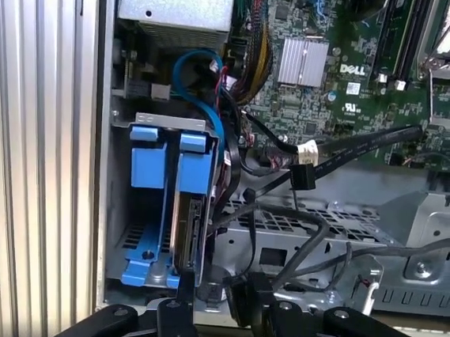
gripper opening for the black plug: 1.3cm
true distance the black plug near (304, 178) to the disk near (190, 232): 9.3cm
nearer the camera, the black plug or the disk: the black plug
